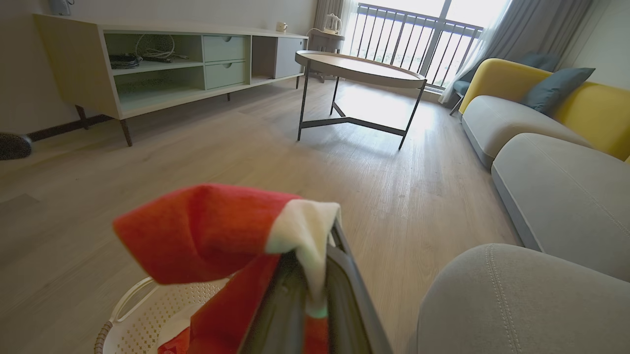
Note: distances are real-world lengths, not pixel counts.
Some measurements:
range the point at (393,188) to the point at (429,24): 3.31m
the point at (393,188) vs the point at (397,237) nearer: The point at (397,237)
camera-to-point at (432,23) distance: 3.36m
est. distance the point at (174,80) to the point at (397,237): 1.61m
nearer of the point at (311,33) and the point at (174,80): The point at (174,80)
